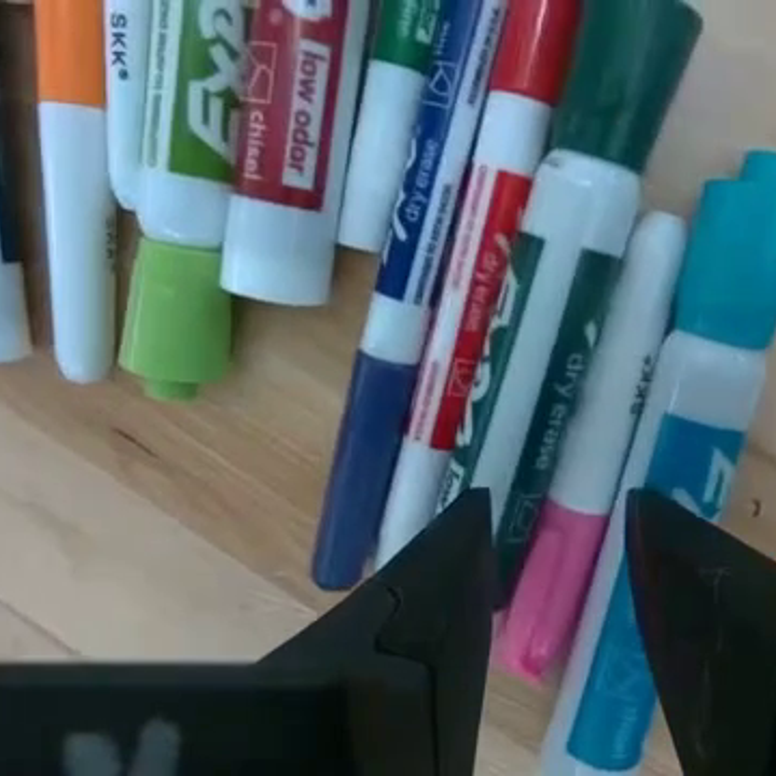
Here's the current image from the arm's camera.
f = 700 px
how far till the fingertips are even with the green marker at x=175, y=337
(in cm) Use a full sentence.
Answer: The green marker at x=175, y=337 lies ahead of the gripper tips, along the gripper axis, by 2.3 cm.
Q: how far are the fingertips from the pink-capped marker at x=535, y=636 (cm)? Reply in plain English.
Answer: Straight-line range from the fingertips to the pink-capped marker at x=535, y=636: 2.9 cm.
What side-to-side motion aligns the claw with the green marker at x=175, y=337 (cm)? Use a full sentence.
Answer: The left/right displacement of the green marker at x=175, y=337 relative to the tool tip is 6.7 cm left.
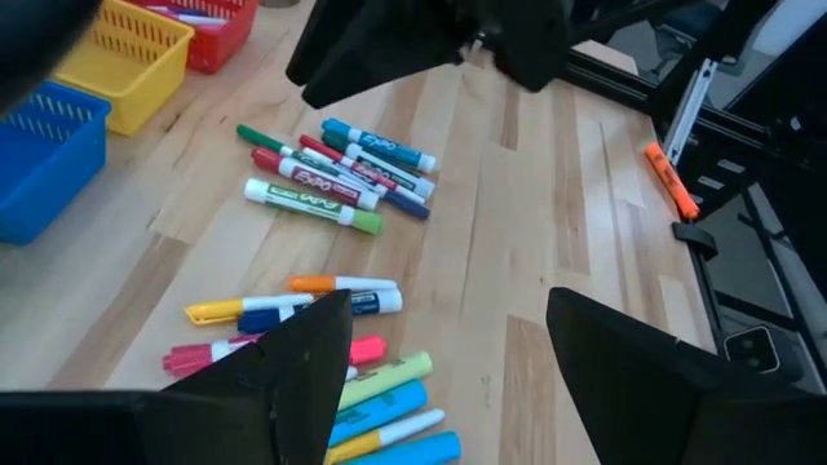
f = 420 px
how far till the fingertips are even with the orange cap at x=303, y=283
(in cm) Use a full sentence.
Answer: The orange cap at x=303, y=283 lies ahead of the gripper tips, along the gripper axis, by 19.3 cm.
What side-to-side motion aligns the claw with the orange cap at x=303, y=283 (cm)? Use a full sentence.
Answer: The left/right displacement of the orange cap at x=303, y=283 relative to the tool tip is 9.8 cm left.
